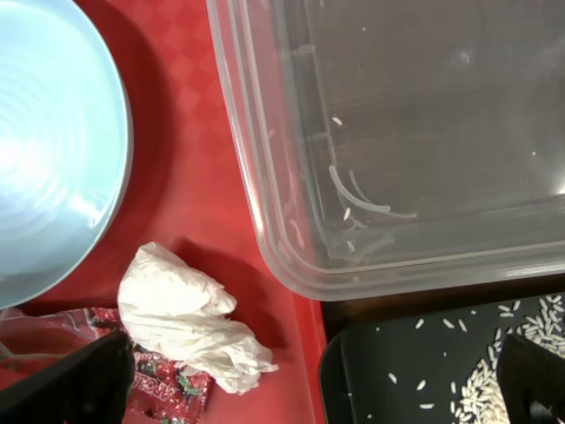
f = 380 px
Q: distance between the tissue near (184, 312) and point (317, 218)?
approx. 80 millimetres
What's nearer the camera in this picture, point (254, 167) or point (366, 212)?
point (254, 167)
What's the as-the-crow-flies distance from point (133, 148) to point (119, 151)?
approx. 7 millimetres
